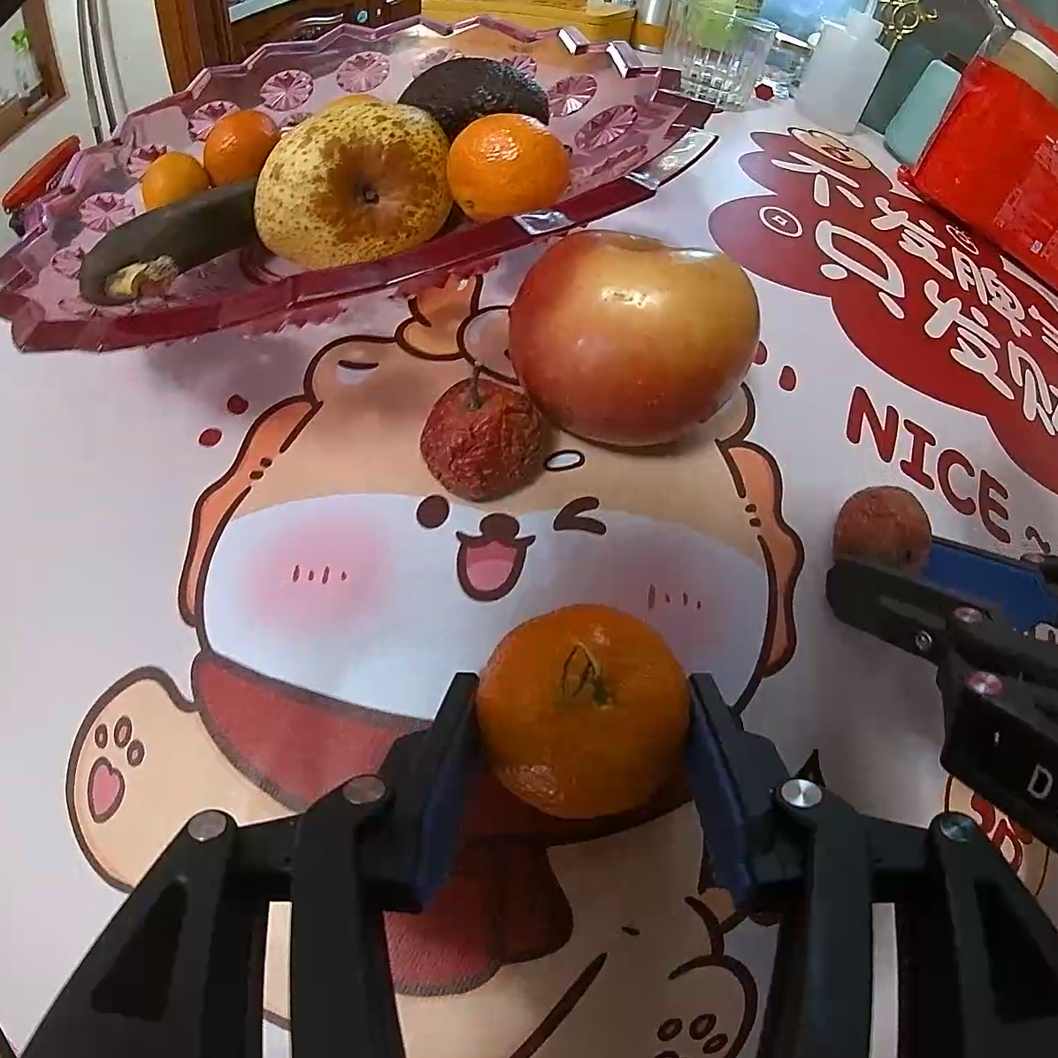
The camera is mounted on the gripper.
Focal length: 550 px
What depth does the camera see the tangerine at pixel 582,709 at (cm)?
9.5 cm.

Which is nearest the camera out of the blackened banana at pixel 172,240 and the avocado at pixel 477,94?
The blackened banana.

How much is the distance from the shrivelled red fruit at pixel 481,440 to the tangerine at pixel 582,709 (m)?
0.069 m.

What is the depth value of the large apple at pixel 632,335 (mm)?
116 mm.

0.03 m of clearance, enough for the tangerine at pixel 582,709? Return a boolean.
False

